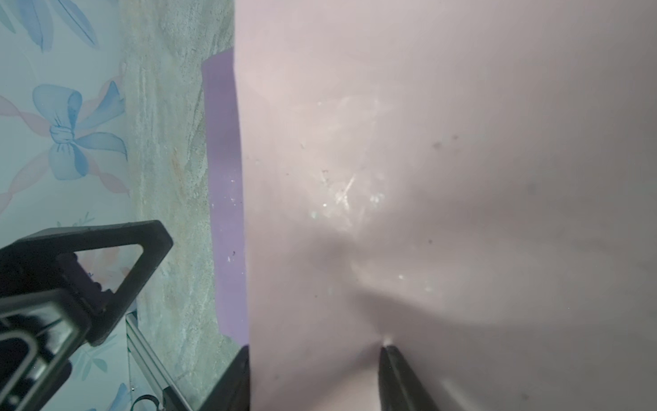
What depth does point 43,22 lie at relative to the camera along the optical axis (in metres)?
0.44

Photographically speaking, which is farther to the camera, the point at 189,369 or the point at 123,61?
the point at 123,61

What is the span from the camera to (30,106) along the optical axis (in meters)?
0.44

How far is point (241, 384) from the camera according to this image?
79mm

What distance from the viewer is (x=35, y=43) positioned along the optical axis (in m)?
0.43

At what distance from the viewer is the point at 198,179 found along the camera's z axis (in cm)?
33.0

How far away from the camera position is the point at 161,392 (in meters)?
0.50

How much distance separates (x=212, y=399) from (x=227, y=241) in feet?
0.80

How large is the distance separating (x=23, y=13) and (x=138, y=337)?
20.76 inches

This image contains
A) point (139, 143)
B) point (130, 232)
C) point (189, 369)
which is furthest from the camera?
point (139, 143)

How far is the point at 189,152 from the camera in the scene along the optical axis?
0.34 metres

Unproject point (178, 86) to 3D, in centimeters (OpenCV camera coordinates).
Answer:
(-17.3, -12.9, 33.6)

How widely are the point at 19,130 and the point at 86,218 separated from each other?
16.0 cm

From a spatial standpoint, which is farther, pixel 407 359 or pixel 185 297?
pixel 185 297

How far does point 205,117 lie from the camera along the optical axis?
30.4 cm

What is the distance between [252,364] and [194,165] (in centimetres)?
28.7

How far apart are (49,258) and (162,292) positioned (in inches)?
12.93

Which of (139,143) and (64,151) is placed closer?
(139,143)

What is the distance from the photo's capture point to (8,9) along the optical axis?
0.41 m

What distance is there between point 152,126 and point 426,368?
42.8cm

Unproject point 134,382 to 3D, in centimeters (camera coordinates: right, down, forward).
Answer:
(-39.3, 33.5, 61.4)

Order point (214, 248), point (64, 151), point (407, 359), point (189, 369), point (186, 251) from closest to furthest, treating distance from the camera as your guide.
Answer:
point (407, 359), point (214, 248), point (186, 251), point (189, 369), point (64, 151)

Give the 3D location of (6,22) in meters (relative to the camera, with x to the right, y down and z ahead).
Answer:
(-0.466, -0.249, 0.408)
